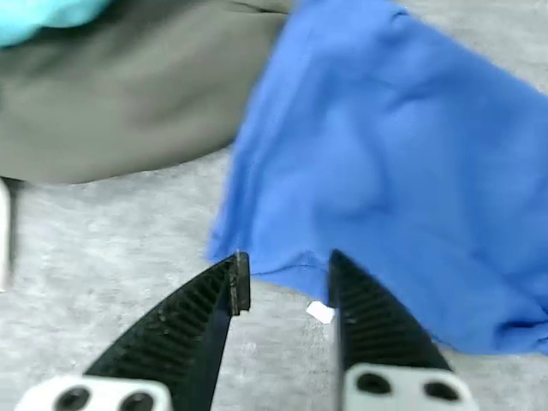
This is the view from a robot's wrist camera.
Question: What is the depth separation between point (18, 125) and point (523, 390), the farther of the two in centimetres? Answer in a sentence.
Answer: Point (523, 390) is farther by 4.0 centimetres.

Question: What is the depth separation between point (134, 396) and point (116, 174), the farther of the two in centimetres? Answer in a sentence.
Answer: Point (116, 174) is farther by 12.6 centimetres.

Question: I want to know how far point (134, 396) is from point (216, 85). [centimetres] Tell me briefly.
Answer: Somewhere around 15.7 centimetres.

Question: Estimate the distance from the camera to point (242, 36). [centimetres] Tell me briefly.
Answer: About 19.3 centimetres.

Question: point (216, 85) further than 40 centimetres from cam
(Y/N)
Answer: N

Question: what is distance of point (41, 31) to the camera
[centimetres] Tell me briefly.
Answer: Approximately 18.8 centimetres.

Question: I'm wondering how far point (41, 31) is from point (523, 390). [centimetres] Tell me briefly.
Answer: Roughly 32.8 centimetres.

